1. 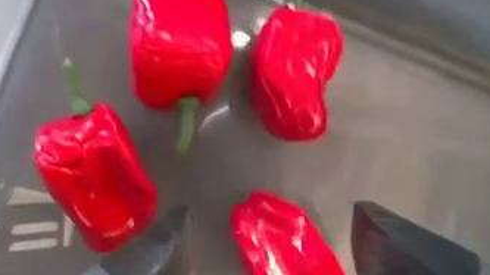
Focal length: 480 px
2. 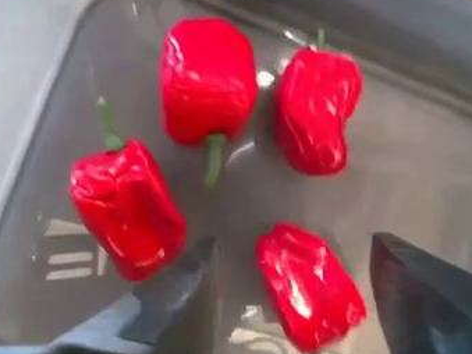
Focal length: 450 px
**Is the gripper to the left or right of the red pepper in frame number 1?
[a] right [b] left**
a

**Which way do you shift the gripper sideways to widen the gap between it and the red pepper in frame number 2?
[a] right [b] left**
a

